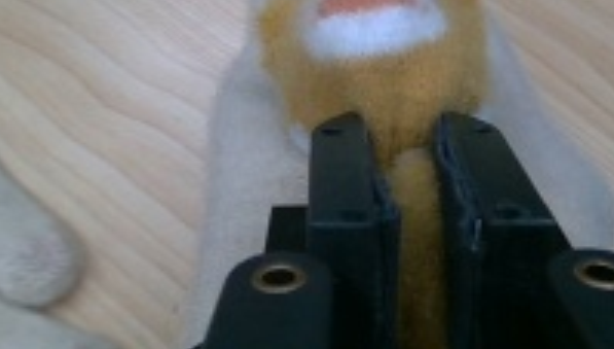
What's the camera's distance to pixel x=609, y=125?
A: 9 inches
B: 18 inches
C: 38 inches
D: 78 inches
A
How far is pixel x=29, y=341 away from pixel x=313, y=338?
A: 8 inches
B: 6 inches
B
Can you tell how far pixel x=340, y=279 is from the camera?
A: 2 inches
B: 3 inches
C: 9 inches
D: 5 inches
B
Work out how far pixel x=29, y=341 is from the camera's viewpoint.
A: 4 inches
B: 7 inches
B
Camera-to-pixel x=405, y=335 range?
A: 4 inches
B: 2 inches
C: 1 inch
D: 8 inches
A
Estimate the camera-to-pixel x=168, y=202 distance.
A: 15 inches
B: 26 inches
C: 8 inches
C
